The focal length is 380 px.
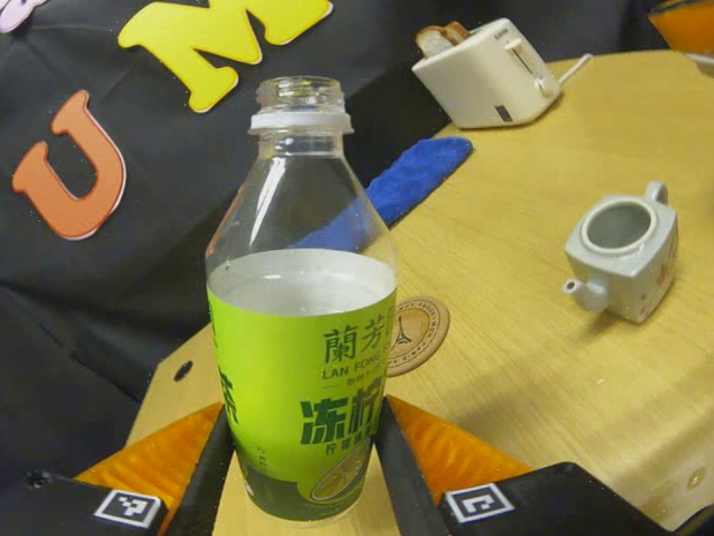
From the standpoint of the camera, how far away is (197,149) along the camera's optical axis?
541 mm

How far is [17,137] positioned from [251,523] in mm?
881

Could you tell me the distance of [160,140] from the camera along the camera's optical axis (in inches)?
20.72

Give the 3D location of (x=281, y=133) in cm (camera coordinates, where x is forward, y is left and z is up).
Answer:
(9.7, 2.1, 4.4)

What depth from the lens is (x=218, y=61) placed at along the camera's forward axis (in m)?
0.488

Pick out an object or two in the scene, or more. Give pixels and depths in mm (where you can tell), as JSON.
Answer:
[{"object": "teapot", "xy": [622, 256]}, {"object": "bottle", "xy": [303, 317], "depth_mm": 92}]

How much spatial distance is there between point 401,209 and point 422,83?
293 millimetres

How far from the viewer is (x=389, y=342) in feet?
0.374

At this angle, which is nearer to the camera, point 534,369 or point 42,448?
point 534,369

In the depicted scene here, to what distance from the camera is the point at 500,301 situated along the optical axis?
272 mm

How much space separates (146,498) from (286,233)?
0.087 metres

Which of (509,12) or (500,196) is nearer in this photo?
(500,196)

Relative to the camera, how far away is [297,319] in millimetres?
92

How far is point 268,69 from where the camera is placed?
50.9 cm

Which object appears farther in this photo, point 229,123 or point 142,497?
point 229,123

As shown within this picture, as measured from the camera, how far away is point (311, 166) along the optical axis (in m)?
0.099

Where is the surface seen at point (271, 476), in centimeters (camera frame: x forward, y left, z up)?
(11.3, 2.8, -8.8)

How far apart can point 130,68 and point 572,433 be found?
783 mm
